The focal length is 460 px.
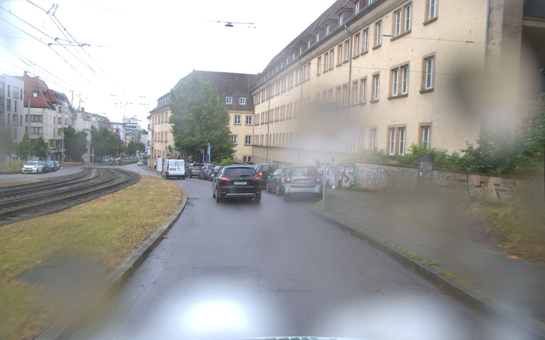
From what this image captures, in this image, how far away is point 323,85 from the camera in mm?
47283

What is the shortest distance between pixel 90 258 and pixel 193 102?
204 ft

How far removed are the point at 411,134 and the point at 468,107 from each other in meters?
5.91

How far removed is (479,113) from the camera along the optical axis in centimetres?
2217

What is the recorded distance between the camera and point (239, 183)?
17.4 meters

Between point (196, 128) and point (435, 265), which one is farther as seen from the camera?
point (196, 128)

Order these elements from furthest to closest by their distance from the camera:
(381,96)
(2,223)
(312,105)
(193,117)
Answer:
(193,117)
(312,105)
(381,96)
(2,223)

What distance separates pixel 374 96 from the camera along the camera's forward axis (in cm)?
3489

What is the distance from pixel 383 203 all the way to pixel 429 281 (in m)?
10.3

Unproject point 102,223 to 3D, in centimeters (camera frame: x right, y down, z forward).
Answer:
(-379, 117, 994)

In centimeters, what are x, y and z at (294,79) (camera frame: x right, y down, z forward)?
(224, -1102, 6000)

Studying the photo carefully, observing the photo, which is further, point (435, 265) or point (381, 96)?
point (381, 96)

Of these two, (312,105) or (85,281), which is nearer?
(85,281)

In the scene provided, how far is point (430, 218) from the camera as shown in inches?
410

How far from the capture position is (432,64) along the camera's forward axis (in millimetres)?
26775

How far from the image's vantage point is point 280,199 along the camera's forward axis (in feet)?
63.3

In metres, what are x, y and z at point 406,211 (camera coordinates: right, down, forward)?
(3.28, 1.07, 11.64)

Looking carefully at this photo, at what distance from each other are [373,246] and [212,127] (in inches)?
2371

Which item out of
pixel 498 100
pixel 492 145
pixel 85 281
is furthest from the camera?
pixel 498 100

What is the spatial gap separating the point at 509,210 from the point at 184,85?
69184 millimetres

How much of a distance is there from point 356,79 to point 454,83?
14.4m

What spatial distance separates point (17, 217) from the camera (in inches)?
465

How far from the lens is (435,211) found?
1086 cm
